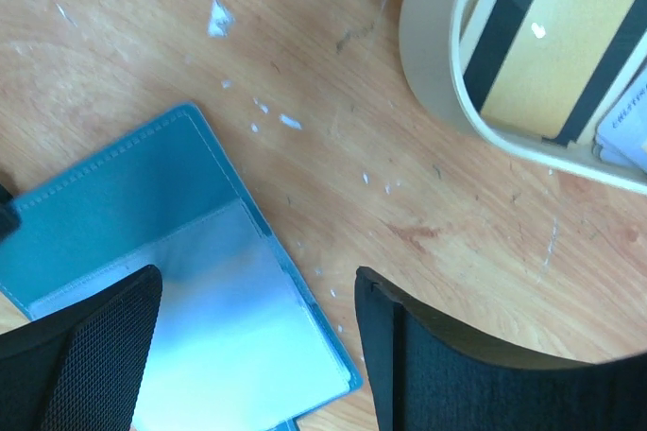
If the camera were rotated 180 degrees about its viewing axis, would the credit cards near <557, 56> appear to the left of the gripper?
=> yes
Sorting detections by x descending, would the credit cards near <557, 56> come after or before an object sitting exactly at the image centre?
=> before
